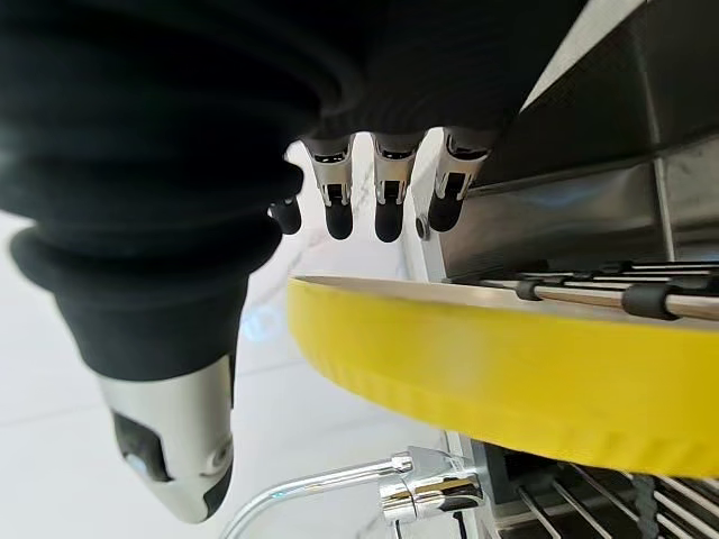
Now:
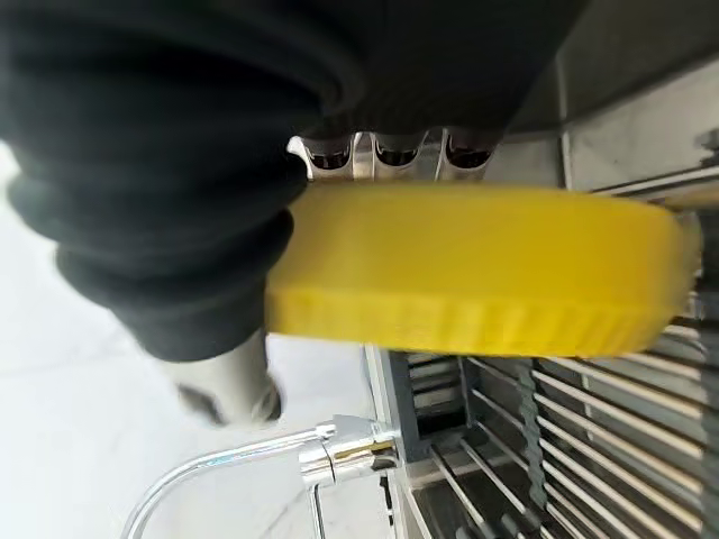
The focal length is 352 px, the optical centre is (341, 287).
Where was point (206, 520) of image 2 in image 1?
out of view
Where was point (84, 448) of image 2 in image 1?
hidden
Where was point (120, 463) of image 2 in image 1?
hidden
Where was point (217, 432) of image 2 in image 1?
[291, 458]
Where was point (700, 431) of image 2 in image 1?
out of view
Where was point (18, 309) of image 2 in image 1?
hidden
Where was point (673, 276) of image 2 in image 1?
out of view
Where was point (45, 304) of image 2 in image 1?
hidden
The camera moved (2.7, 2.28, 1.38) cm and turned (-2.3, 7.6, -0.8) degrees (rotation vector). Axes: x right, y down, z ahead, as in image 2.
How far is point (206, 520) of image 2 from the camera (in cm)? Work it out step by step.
Match in image 1: out of view, so can't triangulate
Depth ≈ 48.1 cm
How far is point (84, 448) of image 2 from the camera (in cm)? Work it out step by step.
Match in image 1: hidden, so can't triangulate
Depth ≈ 43.8 cm
